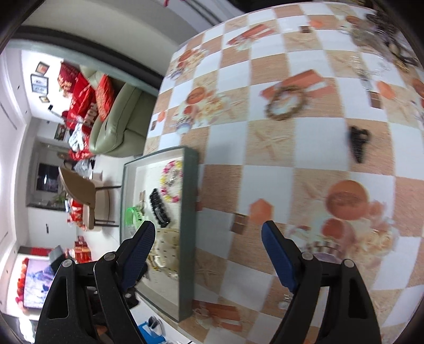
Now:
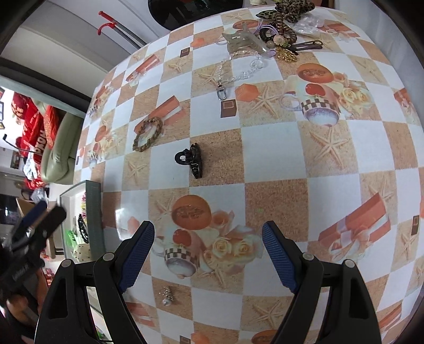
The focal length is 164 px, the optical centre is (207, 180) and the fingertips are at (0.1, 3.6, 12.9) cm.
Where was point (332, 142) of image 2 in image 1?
out of view
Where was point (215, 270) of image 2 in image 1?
[357, 265]
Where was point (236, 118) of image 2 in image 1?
[383, 112]
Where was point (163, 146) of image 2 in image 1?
[313, 120]
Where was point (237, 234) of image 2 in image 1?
[384, 226]
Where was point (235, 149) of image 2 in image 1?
[387, 142]
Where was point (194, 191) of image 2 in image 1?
[354, 177]
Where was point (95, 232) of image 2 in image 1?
[188, 215]
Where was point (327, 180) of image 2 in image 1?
out of view
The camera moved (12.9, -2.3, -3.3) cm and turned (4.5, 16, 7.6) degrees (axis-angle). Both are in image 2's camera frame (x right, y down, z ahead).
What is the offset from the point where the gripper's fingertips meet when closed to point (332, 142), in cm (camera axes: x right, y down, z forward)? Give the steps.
Match in image 1: out of view, so can't triangulate
Estimated depth ≈ 13.3 cm
Right of the camera ≈ 13.4 cm
Down from the camera ≈ -4.1 cm
Offset = (right, down, depth) - fingertips = (13.4, -4.1, 13.3) - (0.1, 3.6, 12.9) = (13.3, -7.7, 0.4) cm
Would closing now pinch that exact spot? no
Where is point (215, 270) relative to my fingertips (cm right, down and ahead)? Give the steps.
Match in image 1: (357, 265)
Lens distortion: too large to triangulate
Estimated depth ≈ 16.5 cm
Right of the camera ≈ 0.9 cm
Down from the camera ≈ 10.2 cm
Offset = (right, down, depth) - fingertips = (0.9, 10.2, 16.5) - (0.1, 3.6, 12.9) = (0.8, 6.6, 3.6) cm
Would closing now pinch that exact spot? no
